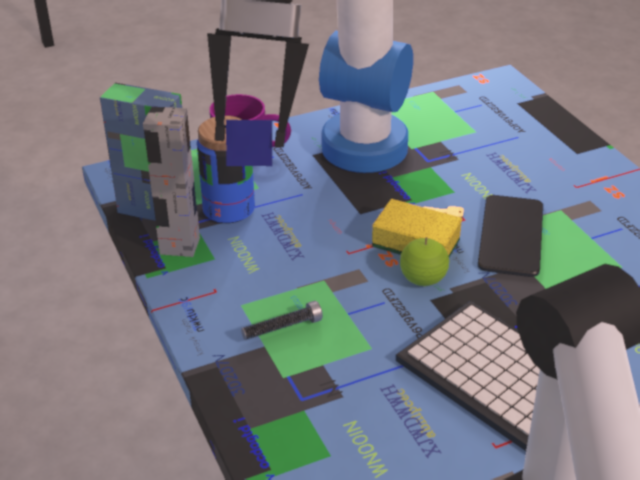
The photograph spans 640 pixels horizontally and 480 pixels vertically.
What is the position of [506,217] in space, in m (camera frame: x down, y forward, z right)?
(-0.030, 1.346, 0.247)

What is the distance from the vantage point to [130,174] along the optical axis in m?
1.322

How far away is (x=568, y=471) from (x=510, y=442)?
32.7cm

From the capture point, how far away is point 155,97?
1.261m

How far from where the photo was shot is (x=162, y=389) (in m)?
2.268

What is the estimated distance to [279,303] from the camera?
1226 millimetres

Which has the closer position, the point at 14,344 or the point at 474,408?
the point at 474,408

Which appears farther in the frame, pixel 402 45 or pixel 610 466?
pixel 402 45

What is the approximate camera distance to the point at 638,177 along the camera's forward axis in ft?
4.698

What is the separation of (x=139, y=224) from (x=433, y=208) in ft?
1.292

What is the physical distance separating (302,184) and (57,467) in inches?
39.73

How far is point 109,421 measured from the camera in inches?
86.39

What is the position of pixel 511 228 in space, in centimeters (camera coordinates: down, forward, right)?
(-1.5, 132.7, 25.0)

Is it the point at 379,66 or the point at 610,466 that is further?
the point at 379,66

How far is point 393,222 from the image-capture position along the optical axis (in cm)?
129.2

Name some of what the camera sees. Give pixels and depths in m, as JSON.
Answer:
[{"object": "bolt", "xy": [284, 321], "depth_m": 1.177}, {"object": "sponge", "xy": [414, 226], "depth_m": 1.285}]

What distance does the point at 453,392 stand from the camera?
1091mm

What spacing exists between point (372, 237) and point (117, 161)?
34.4cm
